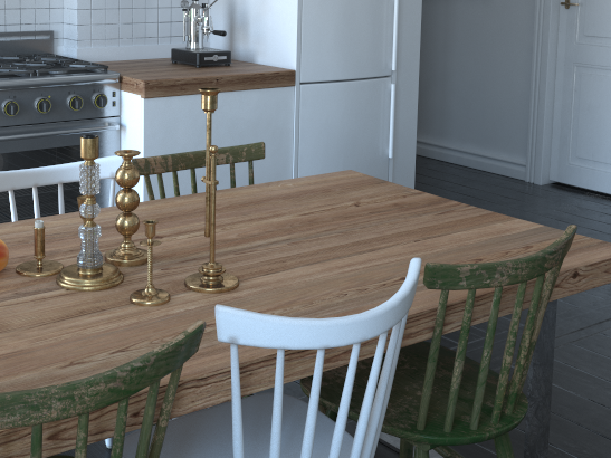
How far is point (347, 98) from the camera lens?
4561 millimetres

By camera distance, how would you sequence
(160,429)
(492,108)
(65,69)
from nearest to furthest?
(160,429), (65,69), (492,108)

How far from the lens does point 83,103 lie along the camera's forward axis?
12.8ft

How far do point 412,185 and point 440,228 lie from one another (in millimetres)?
2583

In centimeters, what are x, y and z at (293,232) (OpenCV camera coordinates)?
(-3, 1, 246)

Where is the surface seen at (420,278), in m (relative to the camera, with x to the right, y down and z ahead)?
(0.24, 0.10, 2.15)

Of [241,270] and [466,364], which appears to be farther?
[466,364]

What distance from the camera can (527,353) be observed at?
218 cm

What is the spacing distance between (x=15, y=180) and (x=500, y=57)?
4.36 m

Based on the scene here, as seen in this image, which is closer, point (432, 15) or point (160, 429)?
point (160, 429)

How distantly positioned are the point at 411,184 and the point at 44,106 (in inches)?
81.1

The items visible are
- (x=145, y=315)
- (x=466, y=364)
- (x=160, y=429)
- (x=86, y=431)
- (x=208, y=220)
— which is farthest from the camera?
(x=466, y=364)

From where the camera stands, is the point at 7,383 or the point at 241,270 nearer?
the point at 7,383

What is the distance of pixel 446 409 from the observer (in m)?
2.19

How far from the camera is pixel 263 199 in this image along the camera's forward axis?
2.76 meters

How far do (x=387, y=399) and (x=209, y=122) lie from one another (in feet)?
2.09

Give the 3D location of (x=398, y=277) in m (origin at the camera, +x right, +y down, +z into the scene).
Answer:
(0.20, 0.10, 2.15)

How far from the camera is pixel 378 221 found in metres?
2.59

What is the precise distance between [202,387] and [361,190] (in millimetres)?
1346

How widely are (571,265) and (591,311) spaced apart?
1903mm

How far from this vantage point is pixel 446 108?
6737 millimetres

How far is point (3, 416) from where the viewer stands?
133 centimetres

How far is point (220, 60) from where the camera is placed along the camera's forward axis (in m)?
4.40
